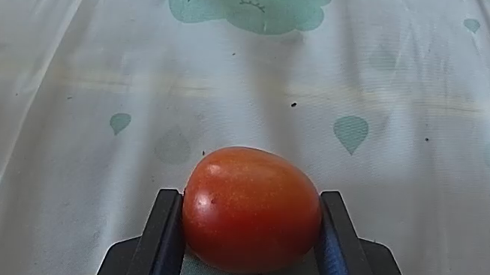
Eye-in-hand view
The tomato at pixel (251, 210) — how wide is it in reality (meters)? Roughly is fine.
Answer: 0.03
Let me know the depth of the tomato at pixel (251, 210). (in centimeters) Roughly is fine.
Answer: 10
